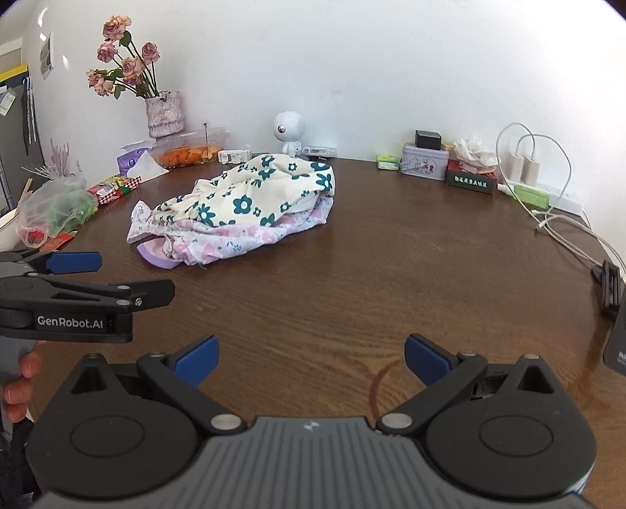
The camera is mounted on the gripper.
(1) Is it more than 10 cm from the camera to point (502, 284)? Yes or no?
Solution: Yes.
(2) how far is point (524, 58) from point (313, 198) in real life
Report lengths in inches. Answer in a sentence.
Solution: The Euclidean distance from point (313, 198) to point (524, 58) measures 23 in.
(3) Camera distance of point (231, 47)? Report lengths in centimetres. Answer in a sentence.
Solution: In camera coordinates, point (231, 47) has a depth of 65 cm.
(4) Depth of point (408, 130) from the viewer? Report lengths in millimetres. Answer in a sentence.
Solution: In camera coordinates, point (408, 130) has a depth of 615 mm.
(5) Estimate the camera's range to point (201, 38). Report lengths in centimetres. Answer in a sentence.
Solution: In this image, the depth of point (201, 38) is roughly 66 cm.
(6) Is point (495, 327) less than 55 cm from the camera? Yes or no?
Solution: Yes.
